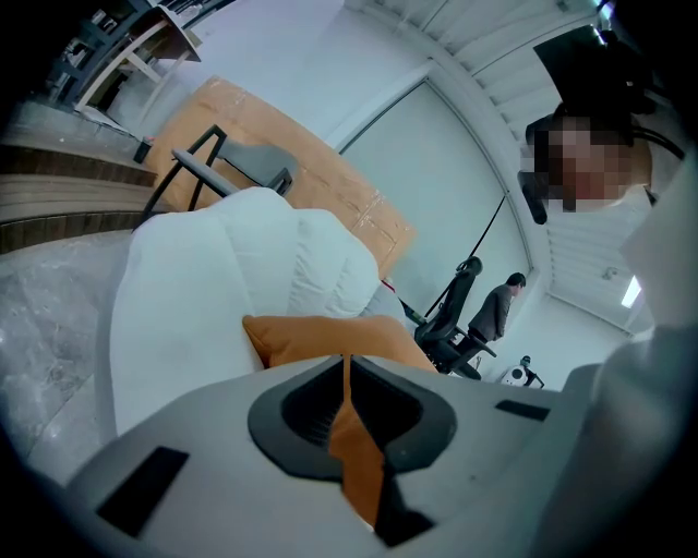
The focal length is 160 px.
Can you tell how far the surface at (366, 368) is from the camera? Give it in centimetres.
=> The depth is 8.6 cm.
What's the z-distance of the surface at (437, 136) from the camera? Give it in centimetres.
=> 122.4 cm, roughly.
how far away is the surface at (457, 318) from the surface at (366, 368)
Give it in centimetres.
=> ~126.0 cm
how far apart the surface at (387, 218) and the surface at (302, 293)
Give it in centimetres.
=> Somewhere around 91.5 cm.
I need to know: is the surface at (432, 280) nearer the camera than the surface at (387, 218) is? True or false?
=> False.
